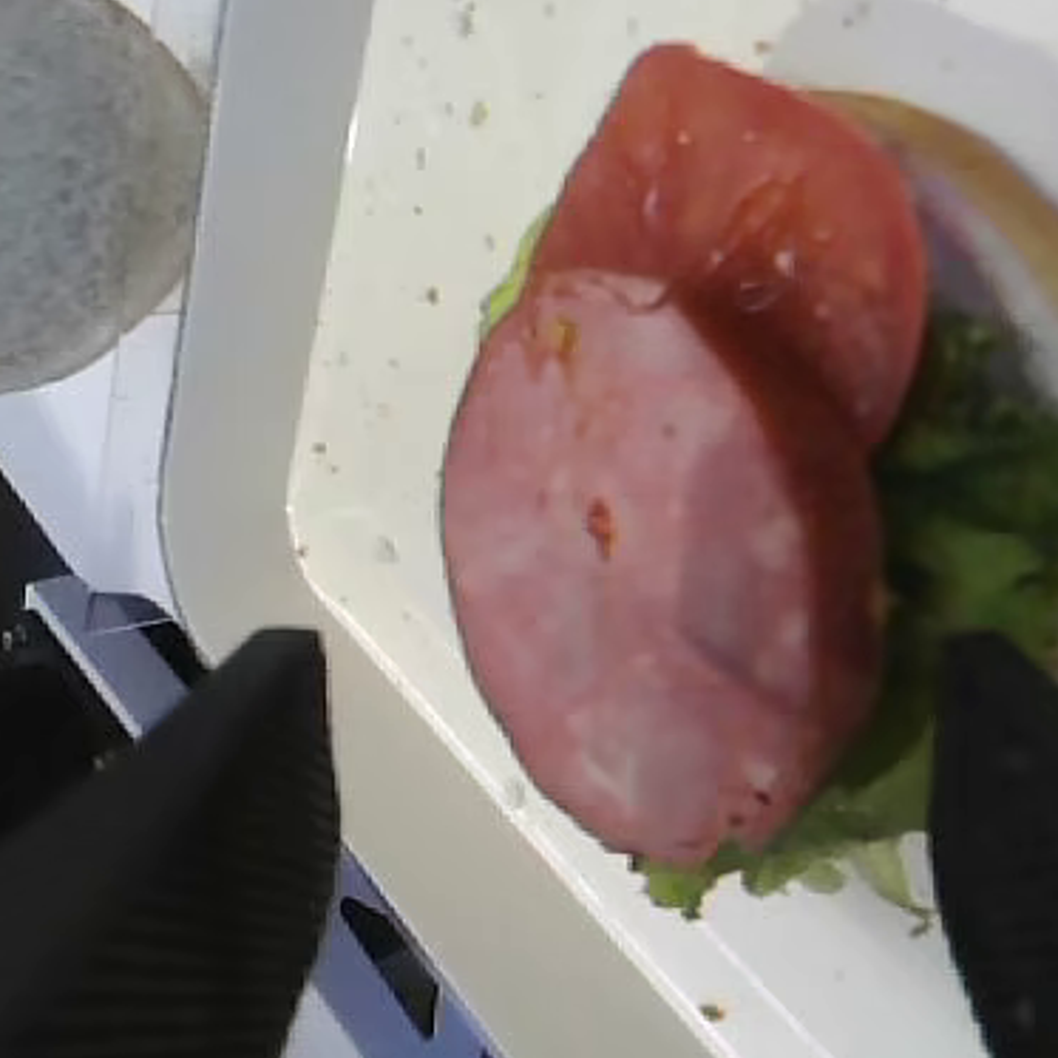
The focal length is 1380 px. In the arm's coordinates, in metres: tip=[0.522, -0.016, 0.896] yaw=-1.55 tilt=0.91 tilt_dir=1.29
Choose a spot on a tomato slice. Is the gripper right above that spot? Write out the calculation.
Tomato slice: at (724, 185)
Going straight down, the gripper lands at: (807, 679)
Gap right in the image ≈ -0.025 m
Gap up in the image ≈ 0.047 m
Image right, in the arm's axes = (cos(yaw), sin(yaw)) = (cos(-1.55), sin(-1.55)) = (0.021, -1.000)
Image up, in the arm's axes = (-sin(yaw), cos(yaw)) = (1.000, 0.021)
Move = gap right × image right + gap up × image up = -0.025 × (0.021, -1.000) + 0.047 × (1.000, 0.021) = (0.046, 0.026) m
New position = tip + move = (0.522, -0.016) + (0.046, 0.026) = (0.568, 0.010) m
Distance to move = √(0.046² + 0.026²) = 0.053 m
Lined up (within 0.02 m)? 0.053 ≥ 0.02, so no
